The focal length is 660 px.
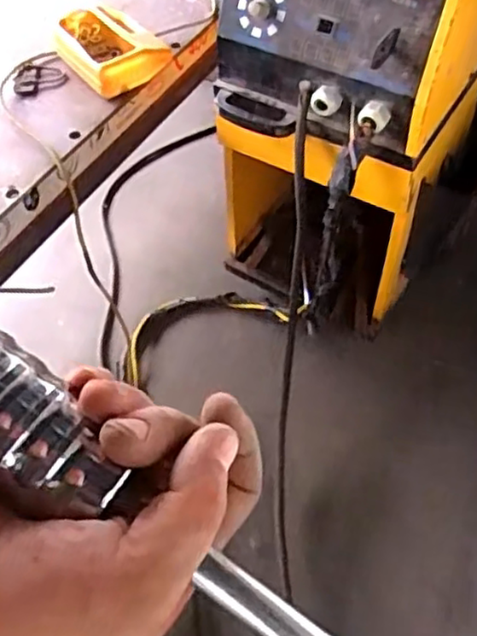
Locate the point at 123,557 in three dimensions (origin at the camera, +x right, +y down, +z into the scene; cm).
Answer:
(-3.7, 7.7, 23.7)

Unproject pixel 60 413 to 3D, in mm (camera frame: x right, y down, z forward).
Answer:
(-68, 35, 271)

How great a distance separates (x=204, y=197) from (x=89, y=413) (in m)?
1.56

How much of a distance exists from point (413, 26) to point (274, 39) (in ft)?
0.76

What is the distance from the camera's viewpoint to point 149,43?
4.055 feet

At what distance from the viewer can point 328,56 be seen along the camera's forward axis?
972 millimetres

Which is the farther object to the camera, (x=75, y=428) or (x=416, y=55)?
(x=416, y=55)

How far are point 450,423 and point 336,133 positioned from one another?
25.54 inches

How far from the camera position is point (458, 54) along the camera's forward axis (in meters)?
0.95

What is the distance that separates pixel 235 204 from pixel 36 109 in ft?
1.47

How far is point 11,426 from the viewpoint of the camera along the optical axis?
265mm

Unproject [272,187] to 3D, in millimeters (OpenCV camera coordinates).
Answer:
(71, -268, 1322)

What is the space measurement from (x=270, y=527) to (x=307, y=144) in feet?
2.16

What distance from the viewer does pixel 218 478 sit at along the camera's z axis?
258mm

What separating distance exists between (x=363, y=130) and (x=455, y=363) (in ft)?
1.94

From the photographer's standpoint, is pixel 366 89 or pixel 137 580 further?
pixel 366 89

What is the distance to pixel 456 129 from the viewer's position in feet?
3.84

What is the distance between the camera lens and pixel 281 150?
1113 mm

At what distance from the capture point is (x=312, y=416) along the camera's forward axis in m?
1.44

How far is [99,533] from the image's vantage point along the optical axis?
24.3cm

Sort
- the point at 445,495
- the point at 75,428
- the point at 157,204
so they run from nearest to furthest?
1. the point at 75,428
2. the point at 445,495
3. the point at 157,204

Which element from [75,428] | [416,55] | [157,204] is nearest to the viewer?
[75,428]

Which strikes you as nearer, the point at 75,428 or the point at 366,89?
the point at 75,428
